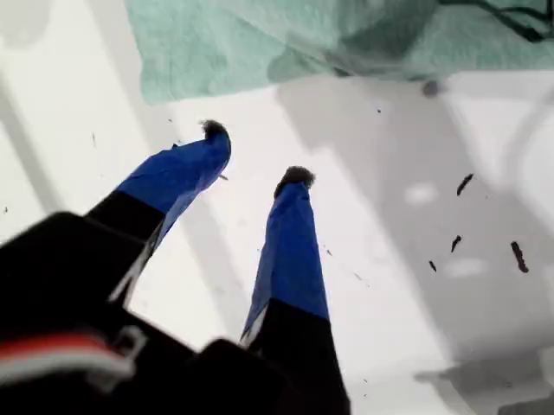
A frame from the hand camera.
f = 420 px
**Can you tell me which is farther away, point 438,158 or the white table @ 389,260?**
white table @ 389,260

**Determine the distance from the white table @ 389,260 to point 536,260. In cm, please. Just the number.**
5.9

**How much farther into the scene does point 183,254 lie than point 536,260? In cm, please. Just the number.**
10.8

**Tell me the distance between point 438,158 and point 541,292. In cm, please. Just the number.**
7.0

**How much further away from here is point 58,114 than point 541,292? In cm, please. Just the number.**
9.8

